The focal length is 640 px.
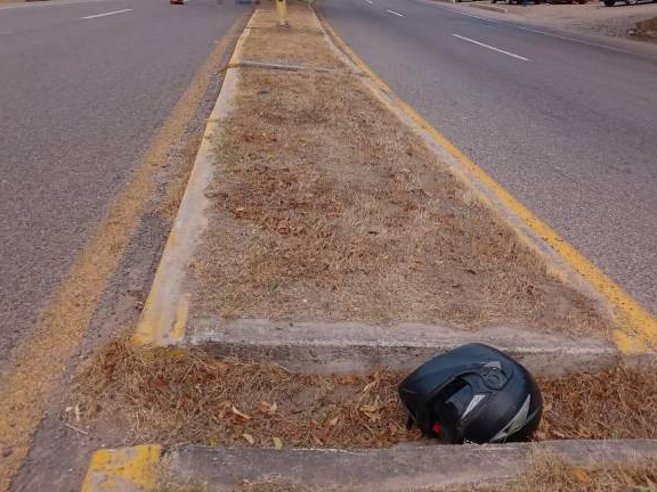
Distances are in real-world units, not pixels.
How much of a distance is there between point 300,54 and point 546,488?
8216 mm

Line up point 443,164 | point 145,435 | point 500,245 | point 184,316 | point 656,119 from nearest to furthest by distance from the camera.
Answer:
point 145,435 < point 184,316 < point 500,245 < point 443,164 < point 656,119

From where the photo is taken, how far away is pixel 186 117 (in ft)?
18.6

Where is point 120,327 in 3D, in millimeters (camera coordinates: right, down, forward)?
(-780, 306, 2441)

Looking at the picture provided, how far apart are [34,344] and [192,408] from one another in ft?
2.40

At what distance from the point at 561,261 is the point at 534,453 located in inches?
56.9

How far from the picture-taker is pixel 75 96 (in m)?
6.47

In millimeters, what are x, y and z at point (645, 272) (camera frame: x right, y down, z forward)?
(1572, 133, 3135)

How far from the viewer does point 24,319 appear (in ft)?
8.30

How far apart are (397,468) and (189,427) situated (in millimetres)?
650

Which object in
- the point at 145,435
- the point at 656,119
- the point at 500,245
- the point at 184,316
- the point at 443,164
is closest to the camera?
the point at 145,435

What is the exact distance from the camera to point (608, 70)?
10.8 metres

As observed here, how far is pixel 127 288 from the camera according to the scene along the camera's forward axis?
2.76 meters

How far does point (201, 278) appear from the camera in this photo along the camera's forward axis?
263 cm

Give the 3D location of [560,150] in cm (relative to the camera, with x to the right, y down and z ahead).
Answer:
(196, -80, 534)

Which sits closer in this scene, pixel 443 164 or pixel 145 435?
pixel 145 435

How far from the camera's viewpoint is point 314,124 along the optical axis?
5.16 m

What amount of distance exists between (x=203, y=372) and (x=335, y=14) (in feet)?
68.0

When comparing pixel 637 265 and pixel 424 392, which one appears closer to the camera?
pixel 424 392

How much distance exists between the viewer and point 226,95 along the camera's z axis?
600 cm

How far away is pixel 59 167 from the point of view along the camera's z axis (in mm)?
4312

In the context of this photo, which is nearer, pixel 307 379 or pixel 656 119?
pixel 307 379

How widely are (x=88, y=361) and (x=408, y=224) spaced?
170 centimetres
